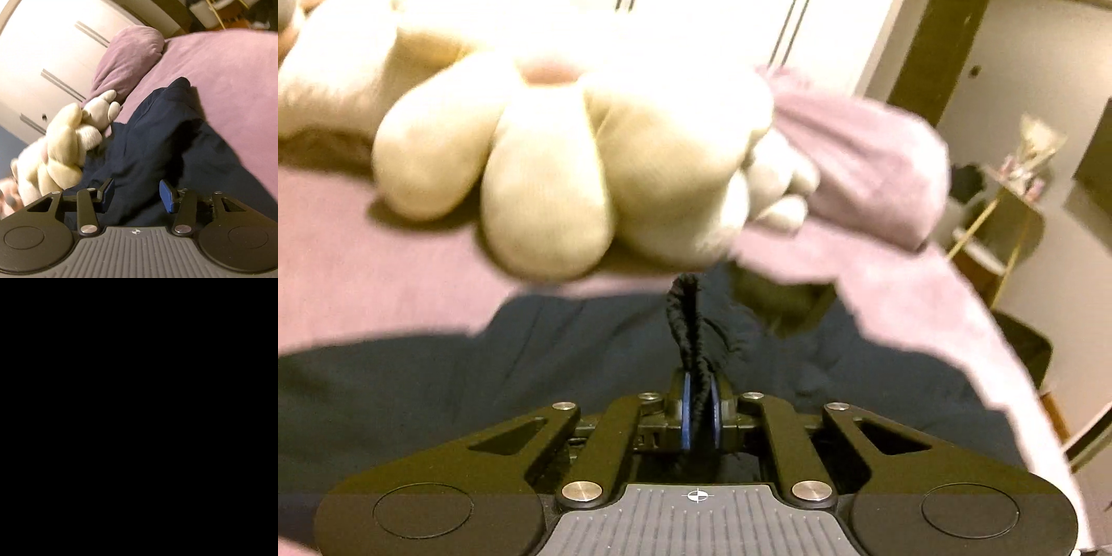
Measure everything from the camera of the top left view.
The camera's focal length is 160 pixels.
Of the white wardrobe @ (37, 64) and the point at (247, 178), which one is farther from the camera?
The white wardrobe @ (37, 64)
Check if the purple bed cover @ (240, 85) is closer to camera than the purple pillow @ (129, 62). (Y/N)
Y
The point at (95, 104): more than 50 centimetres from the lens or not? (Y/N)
Y
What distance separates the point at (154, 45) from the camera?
64.0 centimetres
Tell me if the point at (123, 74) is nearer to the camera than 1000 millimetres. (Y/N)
Y
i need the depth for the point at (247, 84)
20.1 centimetres
